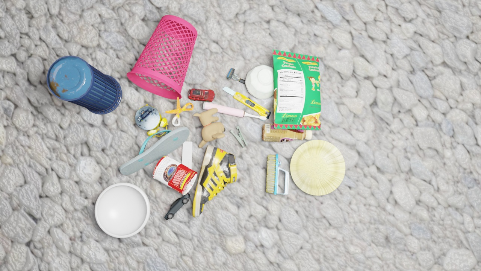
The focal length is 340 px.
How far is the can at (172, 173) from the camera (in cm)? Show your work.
Edges: (156, 164), (193, 185)
True size parallel to the image plane: about 13.7 cm
Size in pixels = sqrt((193 - 156)^2 + (185 - 164)^2) = 43 px
Depth = focal length * true size / size in pixels = 340 * 13.7 / 43 = 108.3 cm
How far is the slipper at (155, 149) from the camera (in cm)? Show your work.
Edges: (121, 174), (189, 130)
True size parallel to the image plane: about 26.9 cm
Size in pixels = sqrt((189 - 121)^2 + (174 - 130)^2) = 81 px
Depth = focal length * true size / size in pixels = 340 * 26.9 / 81 = 112.9 cm
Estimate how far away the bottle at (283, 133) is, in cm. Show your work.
Edges: (262, 132), (312, 136)
True size parallel to the image plane: about 17.0 cm
Size in pixels = sqrt((312 - 262)^2 + (136 - 132)^2) = 50 px
Depth = focal length * true size / size in pixels = 340 * 17.0 / 50 = 115.6 cm
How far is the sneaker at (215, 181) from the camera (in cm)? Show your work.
Edges: (215, 147), (196, 217)
True size parallel to the image plane: about 23.8 cm
Size in pixels = sqrt((215 - 196)^2 + (217 - 147)^2) = 73 px
Depth = focal length * true size / size in pixels = 340 * 23.8 / 73 = 110.8 cm
